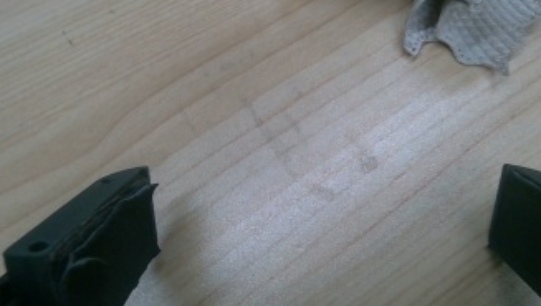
* **lens-to-pixel <435, 159> distance:** 10.6 centimeters
* **lens-to-pixel <80, 17> distance:** 14.0 centimeters
* **lens-to-pixel <437, 273> distance:** 9.5 centimeters
* **lens-to-pixel <113, 48> distance:** 13.3 centimeters
* **lens-to-pixel <260, 167> distance:** 11.1 centimeters
* **lens-to-pixel <351, 123> distance:** 11.3 centimeters
